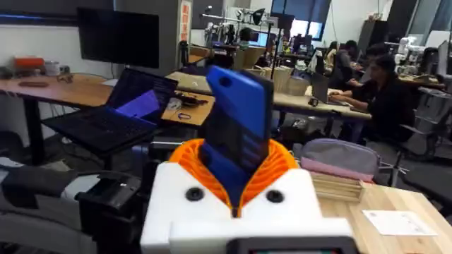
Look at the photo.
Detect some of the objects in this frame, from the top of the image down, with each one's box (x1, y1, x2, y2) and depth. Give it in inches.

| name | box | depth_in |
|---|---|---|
| red and white sign | [179, 0, 192, 43] | 119.7 |
| black monitor | [78, 8, 159, 68] | 66.8 |
| black monitor | [302, 35, 312, 47] | 207.3 |
| orange box | [14, 56, 44, 68] | 66.2 |
| black laptop | [42, 68, 178, 154] | 40.9 |
| black laptop | [311, 73, 348, 106] | 88.6 |
| black office chair | [375, 107, 452, 187] | 85.2 |
| black office chair | [0, 131, 24, 162] | 72.9 |
| wooden tray | [311, 172, 364, 202] | 30.5 |
| white paper sheet | [362, 210, 437, 236] | 28.0 |

